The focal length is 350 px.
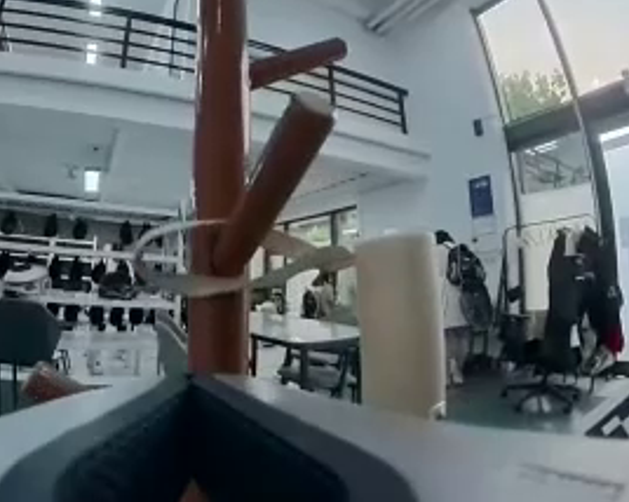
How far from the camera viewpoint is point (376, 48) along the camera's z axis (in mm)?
4982

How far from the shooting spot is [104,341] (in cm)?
293.1

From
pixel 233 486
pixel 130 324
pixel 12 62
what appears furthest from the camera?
pixel 130 324

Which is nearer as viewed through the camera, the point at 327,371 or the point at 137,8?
the point at 327,371

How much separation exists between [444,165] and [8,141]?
528.8 centimetres

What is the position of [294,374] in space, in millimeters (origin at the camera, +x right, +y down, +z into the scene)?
(-90, 705, 2054)

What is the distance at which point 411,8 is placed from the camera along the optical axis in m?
4.506

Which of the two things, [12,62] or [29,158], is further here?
[29,158]

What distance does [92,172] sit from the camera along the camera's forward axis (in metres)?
3.778

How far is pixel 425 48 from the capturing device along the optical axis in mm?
4752

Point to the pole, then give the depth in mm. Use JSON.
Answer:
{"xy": [221, 80], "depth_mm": 183}

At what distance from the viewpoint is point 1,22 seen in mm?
2003

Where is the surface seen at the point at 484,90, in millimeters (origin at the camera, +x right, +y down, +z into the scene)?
(2207, -1878, 4274)

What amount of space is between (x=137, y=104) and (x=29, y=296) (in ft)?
6.347

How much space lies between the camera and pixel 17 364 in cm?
148.1

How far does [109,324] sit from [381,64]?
4982 millimetres

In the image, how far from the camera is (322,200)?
5.955m

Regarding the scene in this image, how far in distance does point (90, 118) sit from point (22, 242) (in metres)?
1.333
